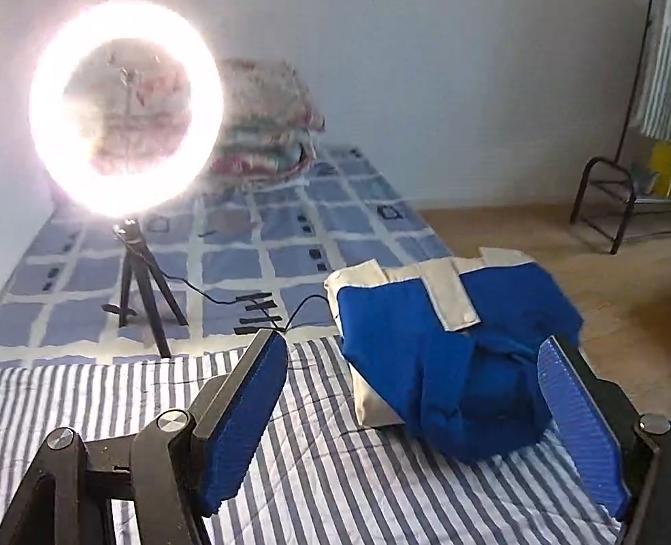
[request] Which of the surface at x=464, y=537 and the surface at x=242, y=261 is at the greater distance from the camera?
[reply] the surface at x=242, y=261
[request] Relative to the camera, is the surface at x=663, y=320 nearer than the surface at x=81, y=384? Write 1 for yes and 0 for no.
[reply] 0
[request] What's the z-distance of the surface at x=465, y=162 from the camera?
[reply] roughly 1725 millimeters
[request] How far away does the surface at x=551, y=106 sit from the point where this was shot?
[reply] roughly 1639 millimeters
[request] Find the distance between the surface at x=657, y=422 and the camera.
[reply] roughly 75 millimeters
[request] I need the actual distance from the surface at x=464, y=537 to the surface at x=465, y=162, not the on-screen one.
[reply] roughly 1610 millimeters
